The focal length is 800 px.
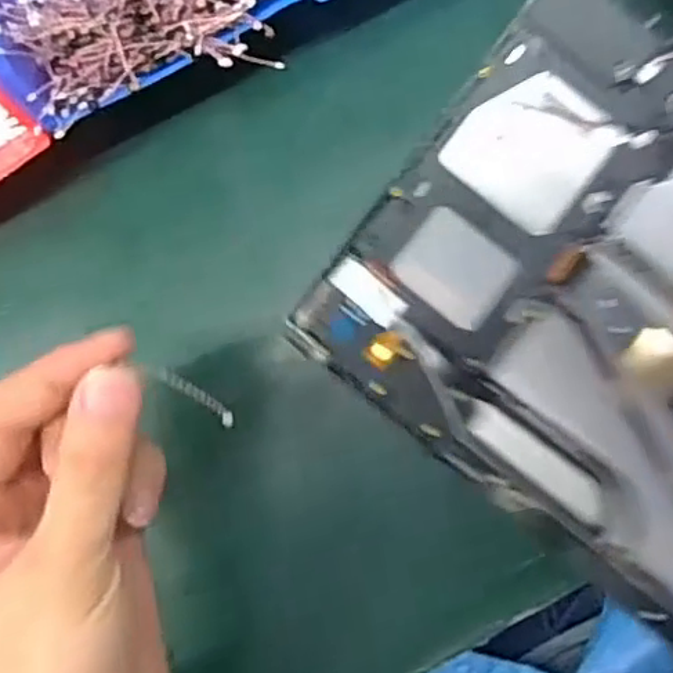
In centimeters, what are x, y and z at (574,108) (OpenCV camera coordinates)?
(7.4, -7.1, 22.9)

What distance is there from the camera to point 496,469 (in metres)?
0.261

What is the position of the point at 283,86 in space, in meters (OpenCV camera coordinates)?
(-0.023, -0.117, 0.359)

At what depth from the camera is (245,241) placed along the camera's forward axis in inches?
14.52

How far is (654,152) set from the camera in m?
0.223

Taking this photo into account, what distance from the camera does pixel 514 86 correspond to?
23.1cm

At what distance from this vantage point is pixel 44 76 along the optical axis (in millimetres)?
335

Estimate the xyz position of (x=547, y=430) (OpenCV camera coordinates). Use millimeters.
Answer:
(69, 28, 257)

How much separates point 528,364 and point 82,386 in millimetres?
136

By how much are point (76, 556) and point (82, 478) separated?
0.068 feet

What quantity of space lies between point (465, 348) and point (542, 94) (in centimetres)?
8.3

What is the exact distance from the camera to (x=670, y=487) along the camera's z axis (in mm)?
250

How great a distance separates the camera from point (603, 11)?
0.219 metres

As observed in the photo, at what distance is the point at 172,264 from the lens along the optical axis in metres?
0.372

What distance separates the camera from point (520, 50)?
0.740 ft

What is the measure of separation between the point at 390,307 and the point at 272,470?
141 mm
